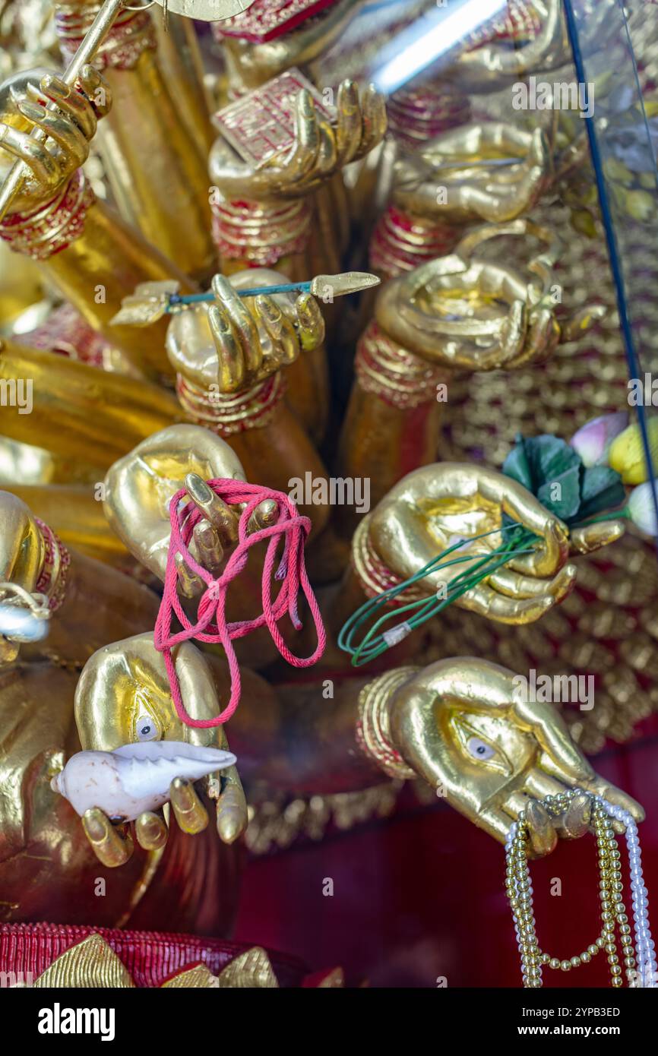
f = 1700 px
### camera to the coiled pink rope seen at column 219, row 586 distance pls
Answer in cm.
Approx. 106.0 cm

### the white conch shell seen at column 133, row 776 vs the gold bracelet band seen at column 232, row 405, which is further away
The gold bracelet band

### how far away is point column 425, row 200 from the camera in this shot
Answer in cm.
Approx. 133.6 cm

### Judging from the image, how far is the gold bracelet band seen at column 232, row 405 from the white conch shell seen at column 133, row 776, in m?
Approx. 0.310 m

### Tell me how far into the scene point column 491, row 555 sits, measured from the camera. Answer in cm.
Approx. 119.0 cm

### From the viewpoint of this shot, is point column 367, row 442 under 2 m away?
Yes

